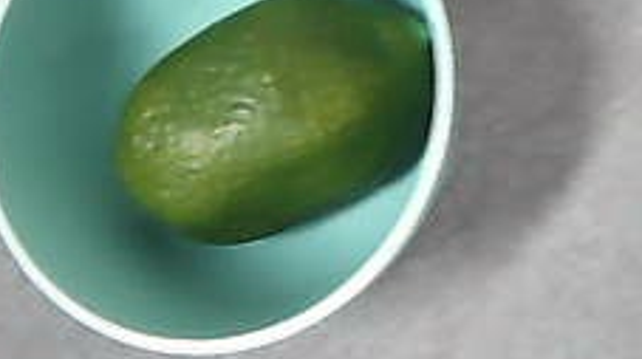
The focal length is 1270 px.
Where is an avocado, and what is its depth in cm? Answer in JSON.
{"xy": [275, 117], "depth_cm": 29.2}
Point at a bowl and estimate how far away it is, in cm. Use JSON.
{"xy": [55, 29], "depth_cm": 32.6}
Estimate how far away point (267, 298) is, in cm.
30.5
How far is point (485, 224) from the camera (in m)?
0.322
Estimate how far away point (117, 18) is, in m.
0.339
